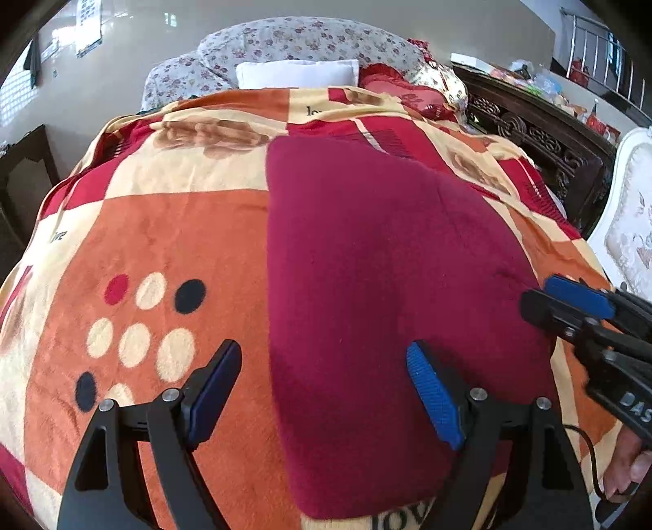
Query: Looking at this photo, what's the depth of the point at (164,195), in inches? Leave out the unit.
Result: 8.8
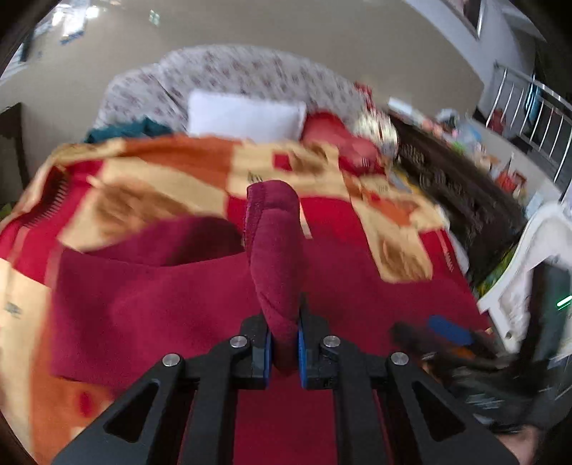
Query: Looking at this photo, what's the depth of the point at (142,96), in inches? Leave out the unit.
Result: 20.7
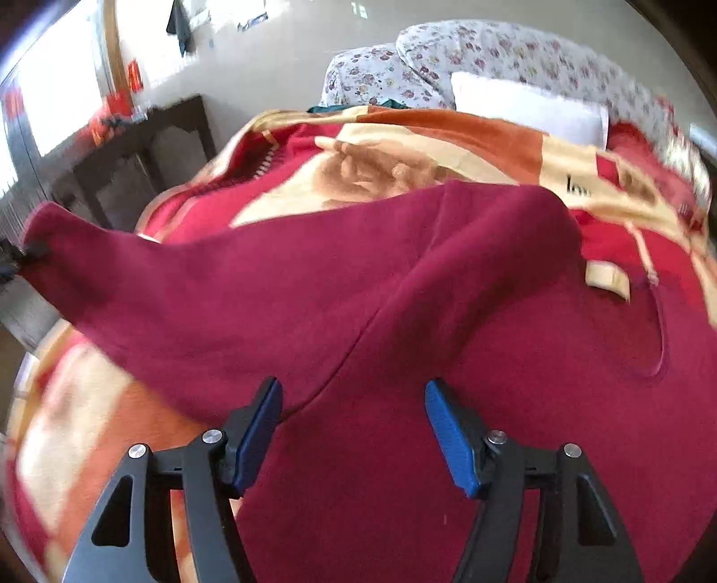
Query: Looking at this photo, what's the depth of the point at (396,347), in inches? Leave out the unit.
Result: 4.2
